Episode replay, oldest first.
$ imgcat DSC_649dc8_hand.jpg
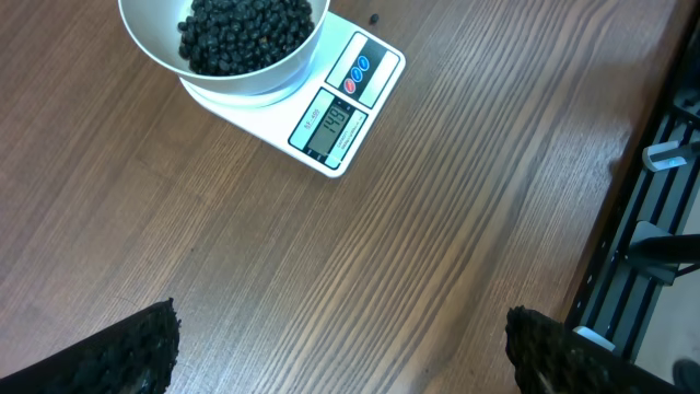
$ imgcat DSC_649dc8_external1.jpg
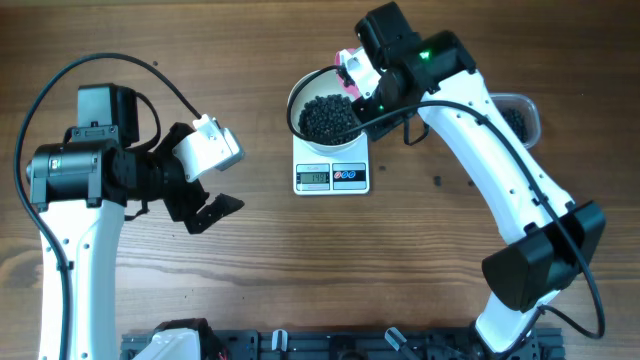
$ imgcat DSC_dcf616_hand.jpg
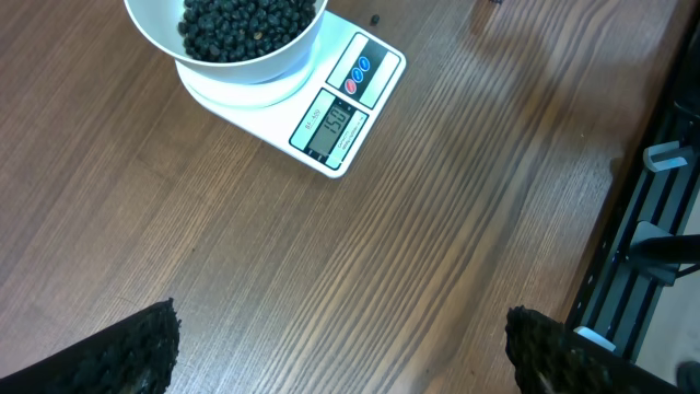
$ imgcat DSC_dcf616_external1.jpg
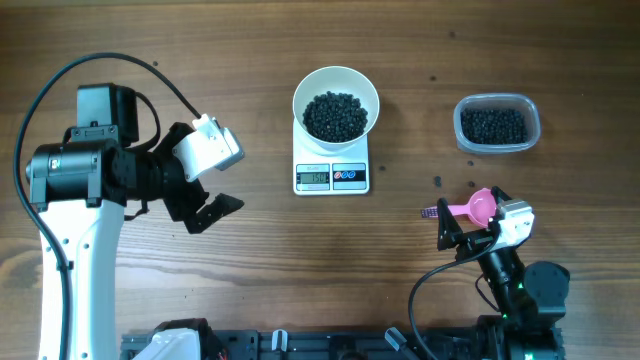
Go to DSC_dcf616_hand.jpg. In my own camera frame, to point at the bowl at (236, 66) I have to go up.
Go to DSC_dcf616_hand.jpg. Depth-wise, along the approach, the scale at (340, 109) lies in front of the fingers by 28.4 cm.
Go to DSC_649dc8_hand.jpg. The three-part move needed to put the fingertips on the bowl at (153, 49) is 15.5 cm left, 5.5 cm up and 22.8 cm forward.
